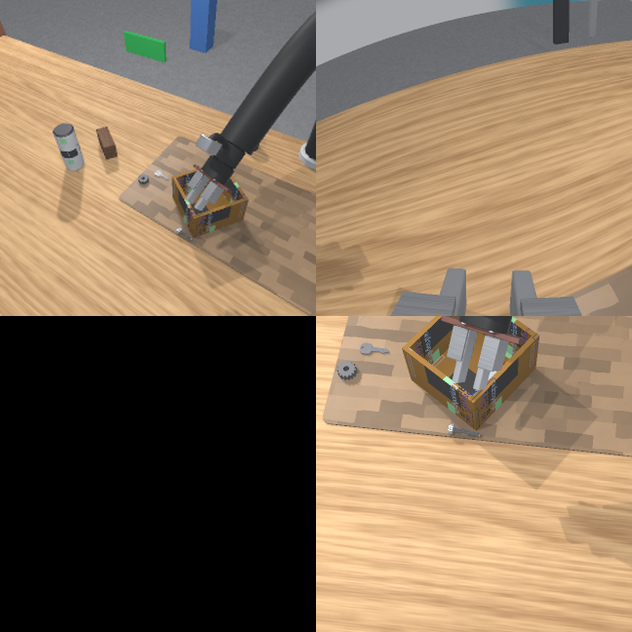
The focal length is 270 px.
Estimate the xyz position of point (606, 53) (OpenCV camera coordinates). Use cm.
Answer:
(30.2, -24.6, 53.0)

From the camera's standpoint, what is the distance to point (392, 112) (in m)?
0.47

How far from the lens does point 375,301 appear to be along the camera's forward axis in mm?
233

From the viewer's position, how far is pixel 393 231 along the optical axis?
0.29 meters

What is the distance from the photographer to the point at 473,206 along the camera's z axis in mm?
299

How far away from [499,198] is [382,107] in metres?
0.32

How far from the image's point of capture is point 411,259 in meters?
0.26

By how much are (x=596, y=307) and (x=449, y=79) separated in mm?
471

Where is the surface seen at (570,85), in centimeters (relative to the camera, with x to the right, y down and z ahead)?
(17.3, -13.3, 44.8)

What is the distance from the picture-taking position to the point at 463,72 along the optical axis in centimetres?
53.9

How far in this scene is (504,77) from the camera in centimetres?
49.8

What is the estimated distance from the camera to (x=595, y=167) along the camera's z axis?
308 millimetres

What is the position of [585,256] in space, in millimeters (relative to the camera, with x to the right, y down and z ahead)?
(108, 97, 233)

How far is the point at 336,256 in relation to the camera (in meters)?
0.28
